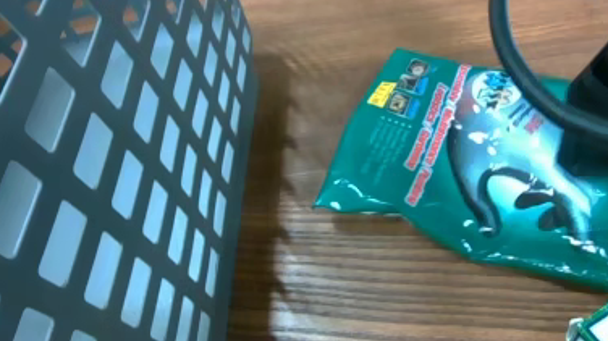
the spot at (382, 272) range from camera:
0.312 metres
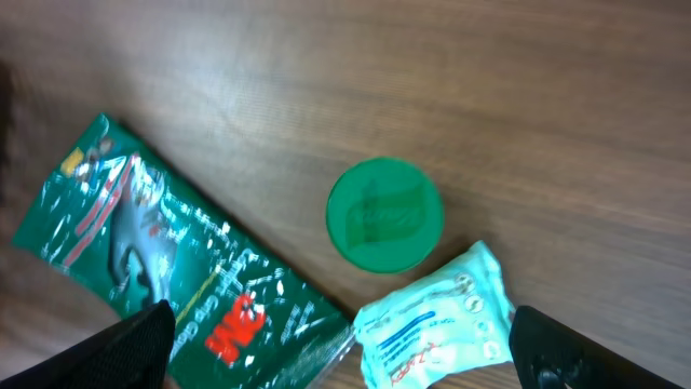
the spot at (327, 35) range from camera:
0.293 metres
